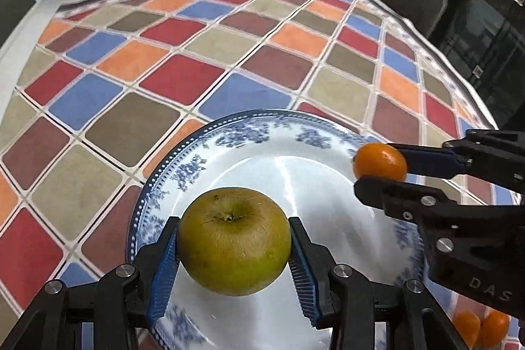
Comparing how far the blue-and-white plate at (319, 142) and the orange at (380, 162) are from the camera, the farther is the blue-and-white plate.
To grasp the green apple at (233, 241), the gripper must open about 2 inches.
